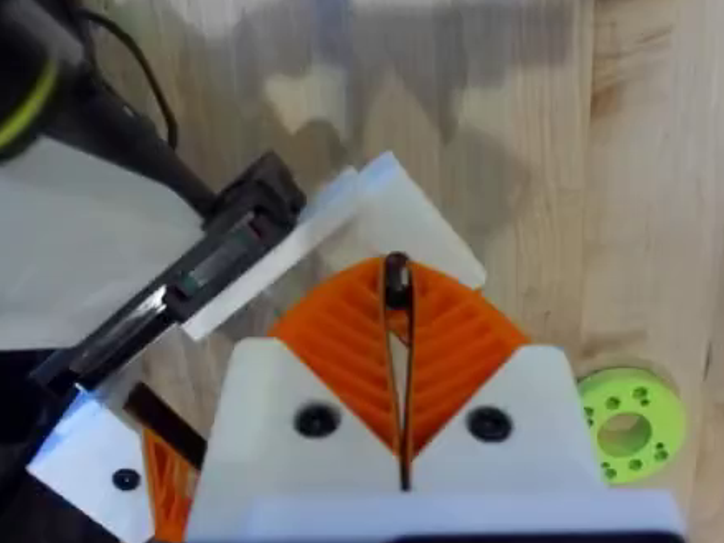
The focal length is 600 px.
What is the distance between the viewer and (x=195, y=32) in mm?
345

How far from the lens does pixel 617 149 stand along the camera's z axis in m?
0.359

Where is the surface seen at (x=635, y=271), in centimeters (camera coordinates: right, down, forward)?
(17.9, 0.0, 38.8)

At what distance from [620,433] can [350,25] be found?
33.4 cm

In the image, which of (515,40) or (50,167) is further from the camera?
(515,40)

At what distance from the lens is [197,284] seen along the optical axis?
0.610ft

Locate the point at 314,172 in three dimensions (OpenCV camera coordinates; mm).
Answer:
(-29, -61, 371)

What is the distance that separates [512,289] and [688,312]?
121 millimetres

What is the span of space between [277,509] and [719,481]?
0.452m

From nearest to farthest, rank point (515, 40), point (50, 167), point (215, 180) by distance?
point (50, 167) → point (515, 40) → point (215, 180)

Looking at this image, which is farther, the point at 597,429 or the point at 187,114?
the point at 597,429

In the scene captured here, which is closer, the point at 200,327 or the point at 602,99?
the point at 200,327

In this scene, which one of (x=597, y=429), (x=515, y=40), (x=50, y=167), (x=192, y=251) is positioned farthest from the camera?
(x=597, y=429)

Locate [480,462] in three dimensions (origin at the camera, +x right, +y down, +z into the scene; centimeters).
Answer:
(2.5, 4.0, 12.6)

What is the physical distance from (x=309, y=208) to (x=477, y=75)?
0.196m

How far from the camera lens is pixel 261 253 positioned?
185mm

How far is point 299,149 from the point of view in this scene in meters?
0.367

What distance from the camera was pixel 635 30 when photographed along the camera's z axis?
1.100 feet

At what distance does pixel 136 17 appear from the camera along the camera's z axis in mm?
343

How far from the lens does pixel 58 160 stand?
132mm

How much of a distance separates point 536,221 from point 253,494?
0.974 feet

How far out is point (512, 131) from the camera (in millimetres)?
358

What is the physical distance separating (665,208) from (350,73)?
212 millimetres
